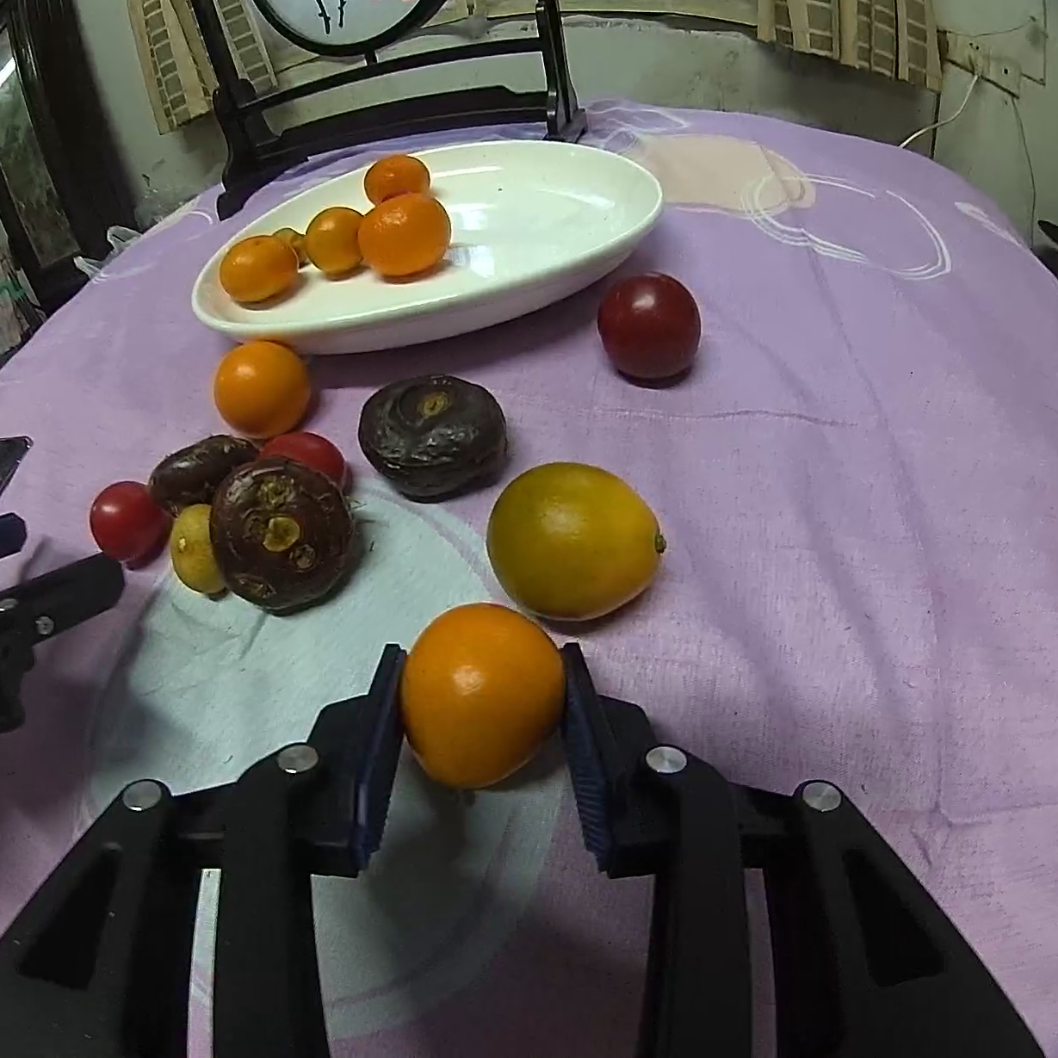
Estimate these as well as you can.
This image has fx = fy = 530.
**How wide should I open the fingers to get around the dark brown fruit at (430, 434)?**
4.4 cm

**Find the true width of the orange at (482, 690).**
3.3 cm

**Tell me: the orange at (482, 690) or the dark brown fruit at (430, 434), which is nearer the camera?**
the orange

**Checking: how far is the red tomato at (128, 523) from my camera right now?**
15.9 cm

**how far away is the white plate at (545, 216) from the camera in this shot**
26.9 cm

